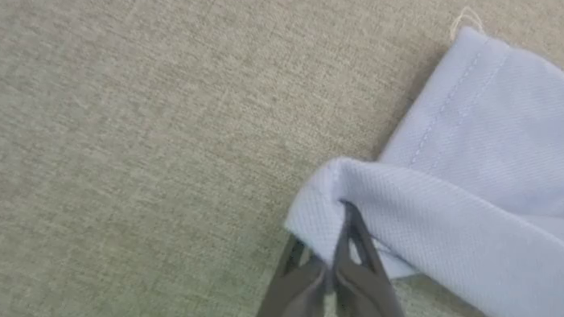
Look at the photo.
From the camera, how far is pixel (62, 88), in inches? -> The distance from the camera to pixel (62, 88) is 4.6 in.
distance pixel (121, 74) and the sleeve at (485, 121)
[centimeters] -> A string stretched from pixel (121, 74) to the sleeve at (485, 121) would measure 12.1 cm.
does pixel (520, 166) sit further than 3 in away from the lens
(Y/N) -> Y
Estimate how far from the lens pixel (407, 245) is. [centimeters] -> From the lens, pixel (407, 245) is about 10.4 cm away.
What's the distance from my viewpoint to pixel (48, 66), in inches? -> Pixel (48, 66) lies at roughly 4.6 in from the camera.
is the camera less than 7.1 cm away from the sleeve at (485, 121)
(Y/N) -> N
